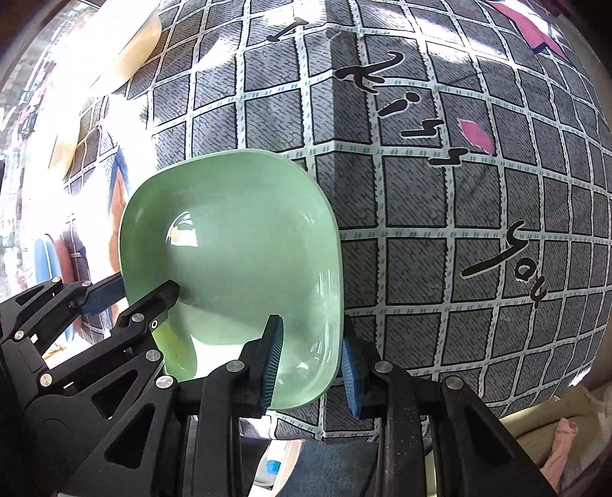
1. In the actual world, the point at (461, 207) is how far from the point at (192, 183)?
I get 169 millimetres.
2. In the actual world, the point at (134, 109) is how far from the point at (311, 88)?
I get 182 millimetres.
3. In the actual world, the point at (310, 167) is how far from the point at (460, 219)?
I get 103 millimetres.
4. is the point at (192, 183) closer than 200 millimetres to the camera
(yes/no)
Yes.
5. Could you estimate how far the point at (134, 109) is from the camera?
About 155 millimetres.
